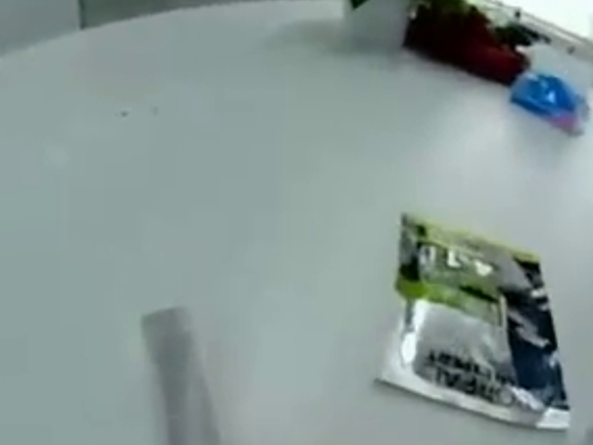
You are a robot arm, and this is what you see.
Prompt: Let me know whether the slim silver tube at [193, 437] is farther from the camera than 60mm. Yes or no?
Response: yes

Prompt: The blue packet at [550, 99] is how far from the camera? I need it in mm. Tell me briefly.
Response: The blue packet at [550, 99] sits 657mm from the camera.

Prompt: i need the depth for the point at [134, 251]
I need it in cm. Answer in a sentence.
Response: In camera coordinates, the point at [134, 251] has a depth of 25.6cm.

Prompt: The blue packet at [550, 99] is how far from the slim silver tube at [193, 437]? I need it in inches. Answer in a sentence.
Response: The vector from the slim silver tube at [193, 437] to the blue packet at [550, 99] has a length of 30.2in.

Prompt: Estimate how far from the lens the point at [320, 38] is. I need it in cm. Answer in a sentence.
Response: The estimated depth of the point at [320, 38] from the camera is 85.1cm.

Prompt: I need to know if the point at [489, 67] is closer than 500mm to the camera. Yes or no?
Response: no

